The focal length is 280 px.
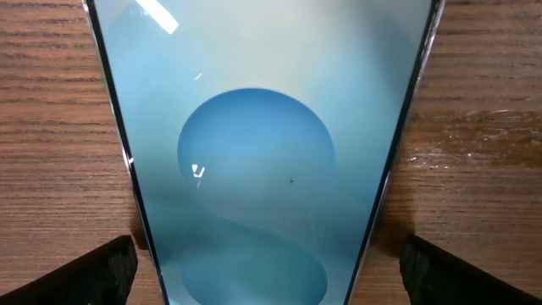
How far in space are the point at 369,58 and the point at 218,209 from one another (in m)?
0.059

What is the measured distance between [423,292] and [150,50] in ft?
0.331

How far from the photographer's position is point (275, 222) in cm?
8.6

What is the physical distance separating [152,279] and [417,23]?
0.124 meters

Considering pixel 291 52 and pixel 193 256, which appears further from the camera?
pixel 193 256

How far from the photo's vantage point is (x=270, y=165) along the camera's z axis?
7.6 cm

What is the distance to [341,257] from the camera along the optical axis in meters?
0.094

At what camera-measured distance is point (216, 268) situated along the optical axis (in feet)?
0.320

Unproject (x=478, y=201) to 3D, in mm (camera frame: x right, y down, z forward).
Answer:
(65, 15, 86)

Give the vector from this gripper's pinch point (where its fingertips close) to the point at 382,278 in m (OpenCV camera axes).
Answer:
(0.044, 0.014, 0.010)

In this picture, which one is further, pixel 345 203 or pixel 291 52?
pixel 345 203

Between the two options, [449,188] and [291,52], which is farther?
[449,188]

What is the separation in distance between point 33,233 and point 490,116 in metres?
0.153

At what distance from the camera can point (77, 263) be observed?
7.1 cm

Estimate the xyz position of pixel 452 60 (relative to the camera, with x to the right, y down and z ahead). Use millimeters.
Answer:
(44, -22, 66)

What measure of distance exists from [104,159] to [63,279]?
0.109ft

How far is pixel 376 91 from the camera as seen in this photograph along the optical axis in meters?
0.068

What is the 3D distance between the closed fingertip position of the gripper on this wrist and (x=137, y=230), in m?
0.047

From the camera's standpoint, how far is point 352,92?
0.067m

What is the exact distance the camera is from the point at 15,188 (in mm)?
89

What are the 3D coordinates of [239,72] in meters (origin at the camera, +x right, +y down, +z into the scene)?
(-0.008, -0.019, 0.065)

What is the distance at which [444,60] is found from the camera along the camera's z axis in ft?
0.216

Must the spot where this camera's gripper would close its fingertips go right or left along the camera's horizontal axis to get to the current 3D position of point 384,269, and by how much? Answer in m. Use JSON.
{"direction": "right", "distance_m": 0.044}

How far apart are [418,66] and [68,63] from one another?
0.087 meters
